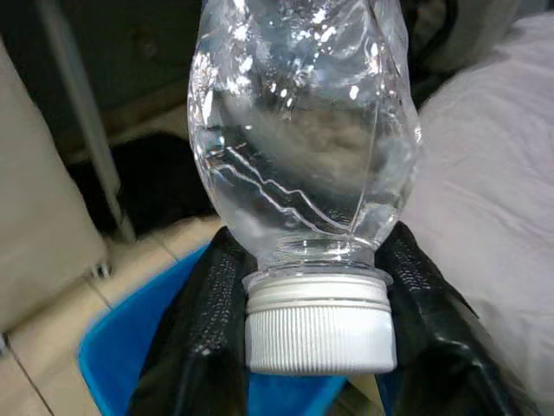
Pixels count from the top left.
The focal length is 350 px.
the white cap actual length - 3cm.
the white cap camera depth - 6cm.
